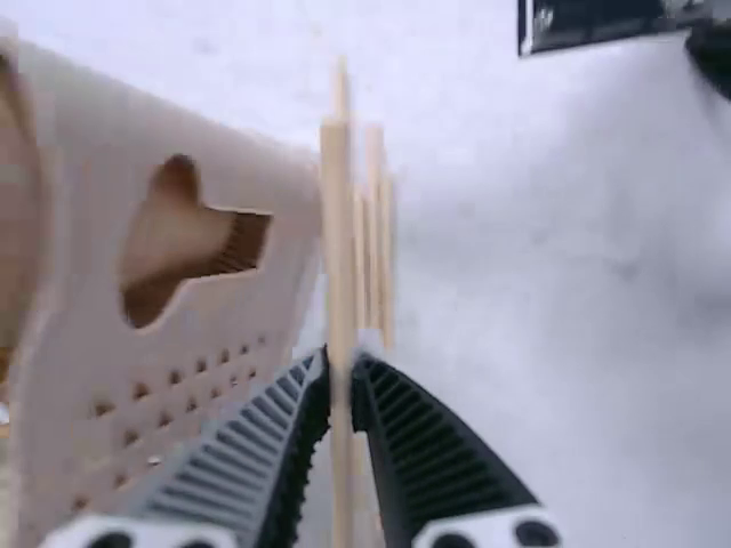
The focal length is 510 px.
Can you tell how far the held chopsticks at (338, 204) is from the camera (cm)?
12.8 centimeters
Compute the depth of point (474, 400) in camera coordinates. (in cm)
24.3 centimeters
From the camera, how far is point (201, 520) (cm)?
7.9 centimeters
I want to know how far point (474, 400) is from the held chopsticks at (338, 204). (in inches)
5.9 inches
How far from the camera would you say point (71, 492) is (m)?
0.140 meters
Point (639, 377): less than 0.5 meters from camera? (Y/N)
Y
